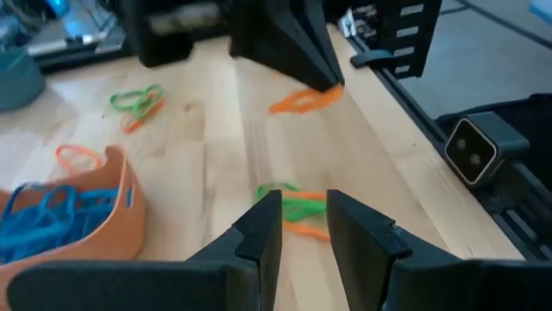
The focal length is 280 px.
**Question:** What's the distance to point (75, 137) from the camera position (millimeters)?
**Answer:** Approx. 374mm.

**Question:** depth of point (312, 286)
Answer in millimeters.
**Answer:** Approx. 200mm.

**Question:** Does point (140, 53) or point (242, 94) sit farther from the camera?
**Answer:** Point (242, 94).

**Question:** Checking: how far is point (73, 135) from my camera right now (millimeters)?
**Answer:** Approx. 379mm.

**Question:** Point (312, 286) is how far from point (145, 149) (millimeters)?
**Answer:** Approx. 250mm.

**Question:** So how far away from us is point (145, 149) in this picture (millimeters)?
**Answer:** Approx. 335mm.

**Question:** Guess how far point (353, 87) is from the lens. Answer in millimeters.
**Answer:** Approx. 361mm.

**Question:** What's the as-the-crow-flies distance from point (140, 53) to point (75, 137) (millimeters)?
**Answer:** Approx. 286mm.

